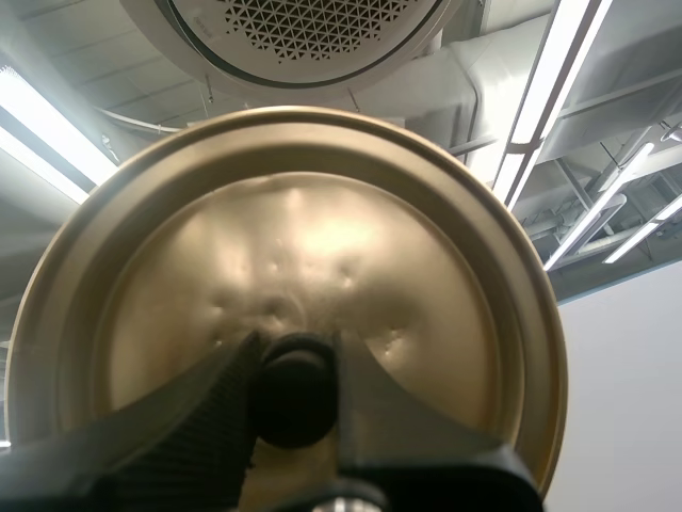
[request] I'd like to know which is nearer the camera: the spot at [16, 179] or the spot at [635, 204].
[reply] The spot at [16, 179].
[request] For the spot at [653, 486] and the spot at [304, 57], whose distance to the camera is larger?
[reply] The spot at [304, 57].
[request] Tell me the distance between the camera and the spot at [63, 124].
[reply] Around 1.64 metres.
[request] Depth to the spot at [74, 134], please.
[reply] Around 1.69 metres.
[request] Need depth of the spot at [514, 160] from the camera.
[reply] Around 1.99 metres.
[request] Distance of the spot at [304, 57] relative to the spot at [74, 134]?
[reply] Around 1.15 metres.
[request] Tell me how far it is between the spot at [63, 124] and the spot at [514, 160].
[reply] Around 1.97 metres.
